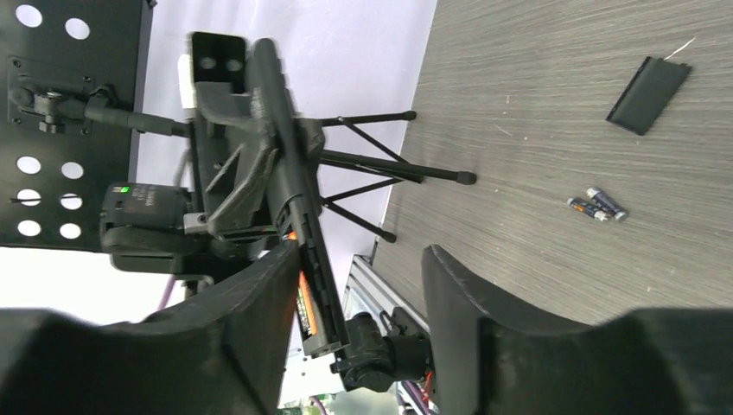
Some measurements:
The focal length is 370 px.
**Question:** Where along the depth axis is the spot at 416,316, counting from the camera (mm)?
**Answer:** ~595 millimeters.

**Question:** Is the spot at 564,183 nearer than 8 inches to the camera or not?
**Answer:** No.

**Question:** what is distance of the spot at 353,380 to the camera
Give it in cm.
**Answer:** ~46.7 centimeters.

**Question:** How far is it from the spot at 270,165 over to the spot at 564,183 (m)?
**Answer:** ~0.339 meters.

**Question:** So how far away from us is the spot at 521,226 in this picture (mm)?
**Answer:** ~435 millimeters.

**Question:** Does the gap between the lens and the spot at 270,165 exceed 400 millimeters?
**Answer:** No.

